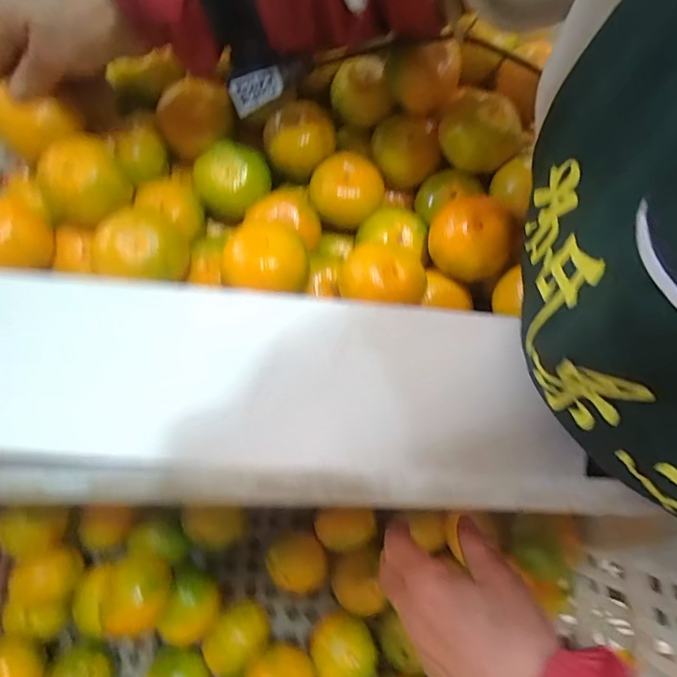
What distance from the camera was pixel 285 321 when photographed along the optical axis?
31.1cm

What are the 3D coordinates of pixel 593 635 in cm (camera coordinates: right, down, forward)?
(21.4, 25.0, 38.7)

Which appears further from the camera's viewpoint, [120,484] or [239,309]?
[239,309]

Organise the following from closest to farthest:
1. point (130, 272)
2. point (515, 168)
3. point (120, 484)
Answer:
point (120, 484), point (130, 272), point (515, 168)

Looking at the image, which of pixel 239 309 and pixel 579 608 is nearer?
pixel 239 309

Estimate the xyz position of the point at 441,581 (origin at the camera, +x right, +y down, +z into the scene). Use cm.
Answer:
(6.1, 14.3, 27.1)

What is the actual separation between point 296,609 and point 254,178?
44.9 centimetres

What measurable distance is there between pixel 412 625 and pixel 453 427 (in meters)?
0.121

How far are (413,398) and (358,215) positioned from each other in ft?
0.628

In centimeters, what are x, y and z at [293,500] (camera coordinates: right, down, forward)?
(-2.5, 9.0, 25.5)

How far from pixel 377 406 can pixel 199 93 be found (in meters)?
0.313

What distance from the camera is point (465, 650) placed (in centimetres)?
24.6

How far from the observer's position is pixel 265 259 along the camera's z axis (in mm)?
334

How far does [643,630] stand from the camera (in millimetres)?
334

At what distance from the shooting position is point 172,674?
0.448 m

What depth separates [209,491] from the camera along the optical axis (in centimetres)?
25.5

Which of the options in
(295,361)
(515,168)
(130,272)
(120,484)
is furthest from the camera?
(515,168)

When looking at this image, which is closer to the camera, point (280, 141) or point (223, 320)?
point (223, 320)

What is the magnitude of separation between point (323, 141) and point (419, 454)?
28.6cm

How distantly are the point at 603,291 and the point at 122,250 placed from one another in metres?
0.309

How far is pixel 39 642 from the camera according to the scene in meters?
0.455

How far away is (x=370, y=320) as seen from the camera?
311mm

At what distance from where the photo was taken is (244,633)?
0.453 meters
